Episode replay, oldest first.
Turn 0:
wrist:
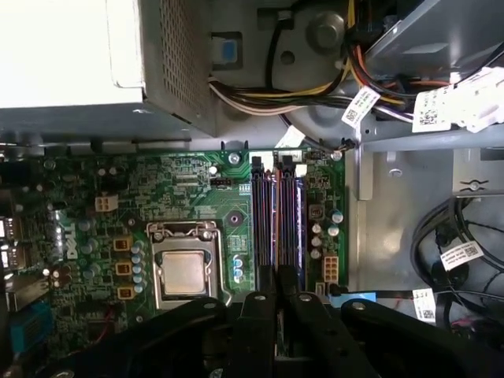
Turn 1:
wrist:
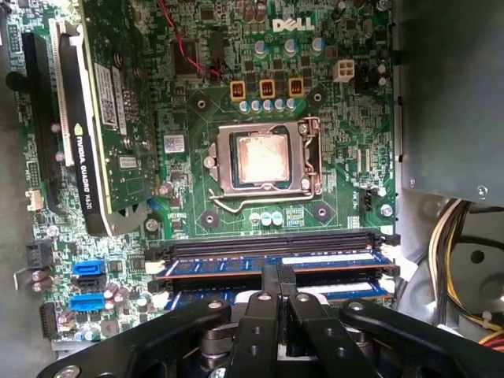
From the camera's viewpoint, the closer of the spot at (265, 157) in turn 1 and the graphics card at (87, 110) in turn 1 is the graphics card at (87, 110) in turn 1.
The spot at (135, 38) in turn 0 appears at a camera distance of 8 centimeters.
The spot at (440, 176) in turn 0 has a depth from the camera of 24 centimeters.
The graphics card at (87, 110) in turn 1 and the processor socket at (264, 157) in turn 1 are 10 centimeters apart.
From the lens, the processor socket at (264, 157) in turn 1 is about 20 centimeters away.
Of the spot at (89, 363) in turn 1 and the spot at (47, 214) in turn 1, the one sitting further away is the spot at (47, 214) in turn 1.
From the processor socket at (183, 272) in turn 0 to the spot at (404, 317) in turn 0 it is 16 centimeters.
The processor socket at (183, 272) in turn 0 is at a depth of 23 centimeters.
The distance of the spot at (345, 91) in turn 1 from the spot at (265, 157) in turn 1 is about 7 centimeters.
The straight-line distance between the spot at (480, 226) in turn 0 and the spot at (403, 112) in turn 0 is 12 centimeters.
